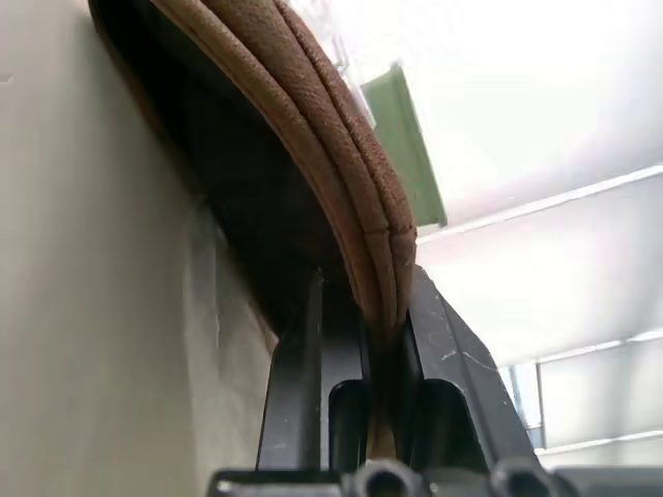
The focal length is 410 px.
Input: Let me know the depth of pixel (381, 341). Report lengths in inches.
Output: 2.8 inches
Input: Please report the distance between the lens and the folded brown hem at (356, 227). Report lengths in inches.
Output: 2.5 inches
Input: How much is the distance from the folded brown hem at (356, 227) to pixel (404, 432)? Report lengths in inches.
Output: 1.4 inches
Input: Depth of pixel (352, 213) from the viewer? Report lengths in inches.
Output: 2.5 inches
Input: Looking at this photo, what's the depth of pixel (404, 432)? Report lengths in inches.
Output: 2.7 inches
Input: Pixel (290, 343) — depth? Report lengths in inches.
Output: 2.6 inches
